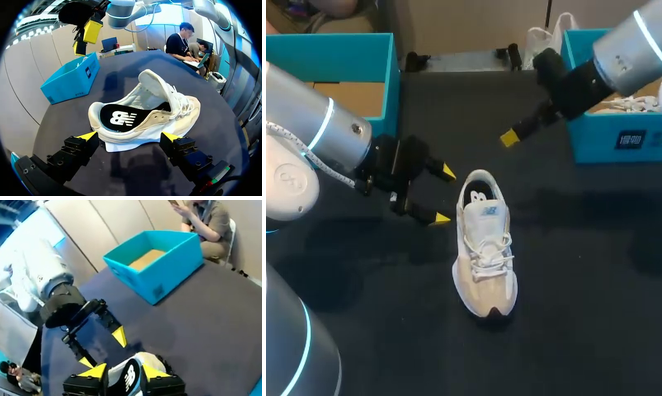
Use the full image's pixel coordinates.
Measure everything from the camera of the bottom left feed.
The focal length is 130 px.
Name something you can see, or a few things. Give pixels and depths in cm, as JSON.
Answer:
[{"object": "shoe", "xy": [125, 389], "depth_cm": 20.4}]

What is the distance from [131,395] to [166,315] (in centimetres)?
25.6

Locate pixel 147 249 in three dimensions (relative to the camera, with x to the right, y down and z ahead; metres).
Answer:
(0.103, -0.299, 0.719)

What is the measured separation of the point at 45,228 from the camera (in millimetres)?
1177

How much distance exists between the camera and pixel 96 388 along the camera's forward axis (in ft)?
0.20

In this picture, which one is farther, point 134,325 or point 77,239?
point 77,239

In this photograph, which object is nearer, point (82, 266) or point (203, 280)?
point (203, 280)

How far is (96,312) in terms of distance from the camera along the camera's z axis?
231 millimetres

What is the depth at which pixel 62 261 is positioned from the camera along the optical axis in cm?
27.1

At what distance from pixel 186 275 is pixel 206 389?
381 mm

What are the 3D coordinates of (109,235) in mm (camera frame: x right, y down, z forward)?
(-348, -1090, 1930)

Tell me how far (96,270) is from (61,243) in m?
0.73

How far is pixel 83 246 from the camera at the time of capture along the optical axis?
1.70 meters

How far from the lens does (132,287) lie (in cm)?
52.5

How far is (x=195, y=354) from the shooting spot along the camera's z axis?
254 millimetres

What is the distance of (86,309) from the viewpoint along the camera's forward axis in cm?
23.3

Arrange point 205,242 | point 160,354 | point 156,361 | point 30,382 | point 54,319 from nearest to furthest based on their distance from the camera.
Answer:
point 54,319, point 156,361, point 160,354, point 205,242, point 30,382

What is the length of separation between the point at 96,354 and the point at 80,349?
0.535 feet
